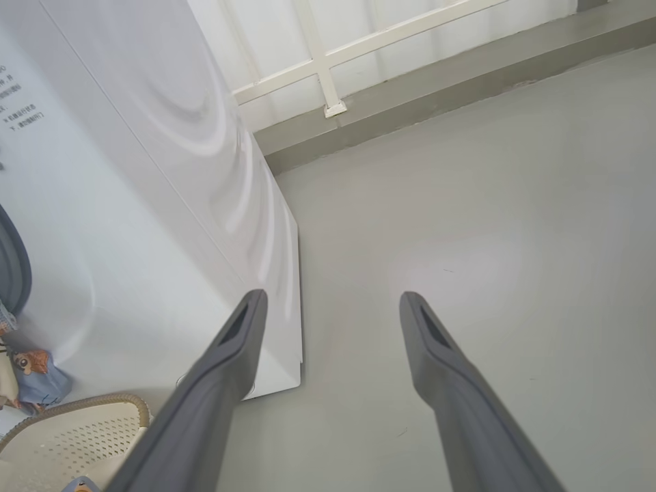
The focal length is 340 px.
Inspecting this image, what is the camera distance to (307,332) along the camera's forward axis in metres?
0.565

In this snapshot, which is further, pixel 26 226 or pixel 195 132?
pixel 195 132

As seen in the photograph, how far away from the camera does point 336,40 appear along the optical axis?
0.934 m

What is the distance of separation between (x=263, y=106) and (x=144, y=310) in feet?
2.772

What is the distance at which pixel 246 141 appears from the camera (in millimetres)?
580

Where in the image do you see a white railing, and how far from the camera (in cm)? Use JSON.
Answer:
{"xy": [323, 61], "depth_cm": 92.0}

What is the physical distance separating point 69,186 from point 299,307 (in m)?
0.397

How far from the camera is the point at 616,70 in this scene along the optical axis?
799 mm

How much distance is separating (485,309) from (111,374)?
0.505m

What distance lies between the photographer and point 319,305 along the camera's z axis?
59.9 cm

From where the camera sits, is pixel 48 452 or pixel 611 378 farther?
pixel 48 452

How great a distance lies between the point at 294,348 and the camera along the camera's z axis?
494mm

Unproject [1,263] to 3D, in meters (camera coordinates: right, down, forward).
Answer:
(-0.314, 0.017, 0.311)

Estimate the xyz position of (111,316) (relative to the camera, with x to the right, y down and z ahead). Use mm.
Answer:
(-227, 74, 349)

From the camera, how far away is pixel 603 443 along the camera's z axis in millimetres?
331

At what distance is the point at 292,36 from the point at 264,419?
0.915 meters

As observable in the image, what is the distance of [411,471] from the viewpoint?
37.3 cm

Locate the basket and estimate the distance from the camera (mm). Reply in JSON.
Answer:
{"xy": [84, 430], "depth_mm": 478}

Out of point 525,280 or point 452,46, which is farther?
point 452,46
